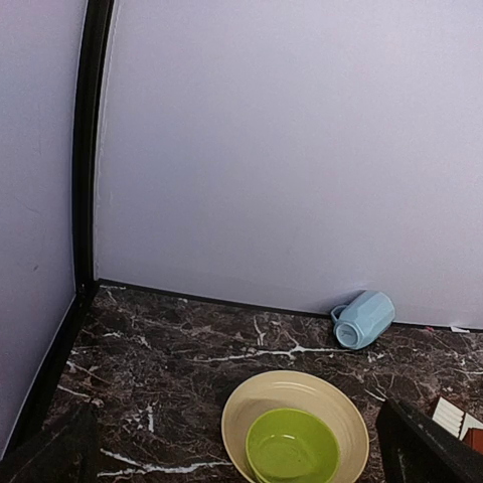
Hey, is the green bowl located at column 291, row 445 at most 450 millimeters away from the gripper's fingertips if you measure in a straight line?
yes
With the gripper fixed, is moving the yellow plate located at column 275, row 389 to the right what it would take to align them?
no
